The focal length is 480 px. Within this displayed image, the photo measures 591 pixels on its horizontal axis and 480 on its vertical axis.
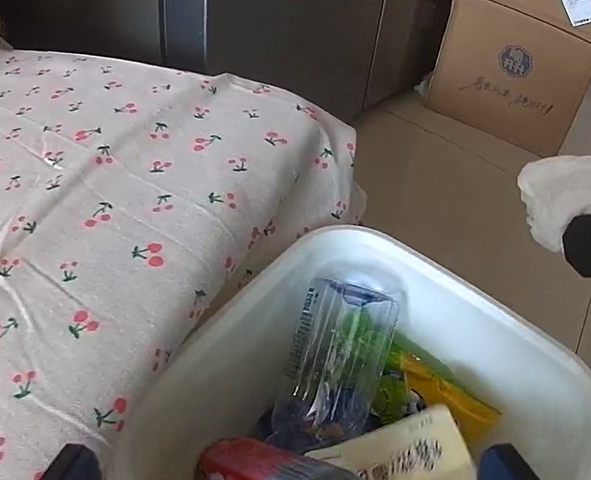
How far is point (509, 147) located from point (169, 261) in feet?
3.117

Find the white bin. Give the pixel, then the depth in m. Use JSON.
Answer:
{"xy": [575, 388], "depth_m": 0.242}

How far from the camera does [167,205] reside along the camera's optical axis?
22.5cm

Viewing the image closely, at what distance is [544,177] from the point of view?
0.142 metres

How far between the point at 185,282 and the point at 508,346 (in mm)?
201

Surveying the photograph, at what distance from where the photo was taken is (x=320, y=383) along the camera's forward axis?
0.285 m

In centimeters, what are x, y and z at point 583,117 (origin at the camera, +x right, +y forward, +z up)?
(86.4, 122.1, 40.6)

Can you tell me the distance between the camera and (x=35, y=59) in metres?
0.358

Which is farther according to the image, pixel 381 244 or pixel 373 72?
pixel 373 72

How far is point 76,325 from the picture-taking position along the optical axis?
0.172m

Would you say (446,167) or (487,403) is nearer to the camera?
(487,403)

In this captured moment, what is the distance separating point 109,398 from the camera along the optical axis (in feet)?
0.509

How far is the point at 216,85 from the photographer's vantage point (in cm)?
30.8

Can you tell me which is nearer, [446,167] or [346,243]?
[346,243]

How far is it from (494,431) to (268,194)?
0.730ft

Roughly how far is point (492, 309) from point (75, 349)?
0.757ft

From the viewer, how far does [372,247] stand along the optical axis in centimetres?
30.1

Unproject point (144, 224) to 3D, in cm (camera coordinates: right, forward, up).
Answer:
(-7.1, 21.6, 0.9)

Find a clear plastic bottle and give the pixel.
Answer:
[337,349]
